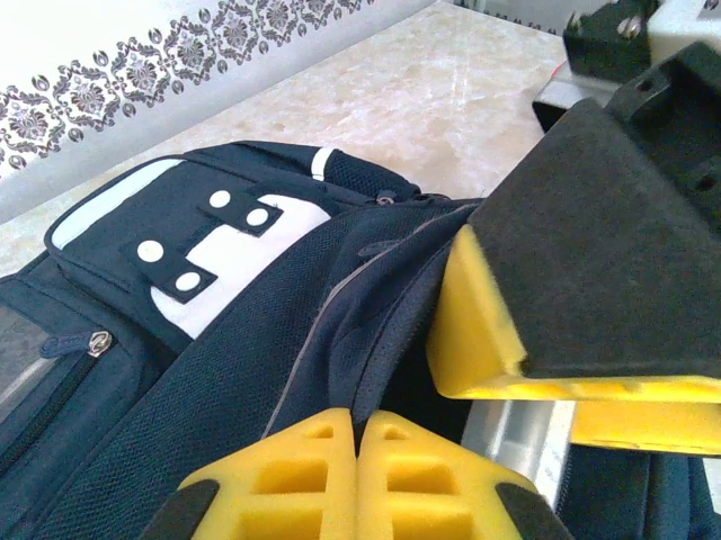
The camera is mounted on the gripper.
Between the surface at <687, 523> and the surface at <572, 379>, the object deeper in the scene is the surface at <687, 523>.
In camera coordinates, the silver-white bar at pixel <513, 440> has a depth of 101 millimeters.
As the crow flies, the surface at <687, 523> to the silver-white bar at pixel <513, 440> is 103 millimeters.
